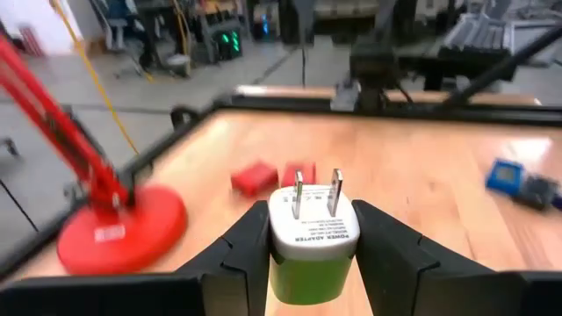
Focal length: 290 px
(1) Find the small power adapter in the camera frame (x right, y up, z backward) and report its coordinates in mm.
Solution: 10, -18, -92
